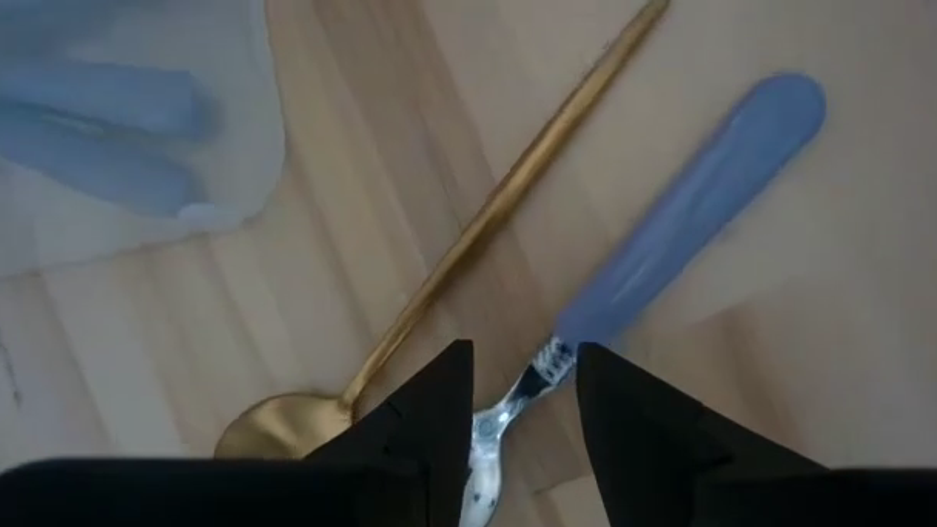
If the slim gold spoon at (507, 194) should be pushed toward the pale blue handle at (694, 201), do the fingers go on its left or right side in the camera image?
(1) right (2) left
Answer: (2)
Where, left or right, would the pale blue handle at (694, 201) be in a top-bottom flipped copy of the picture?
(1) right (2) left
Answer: (1)
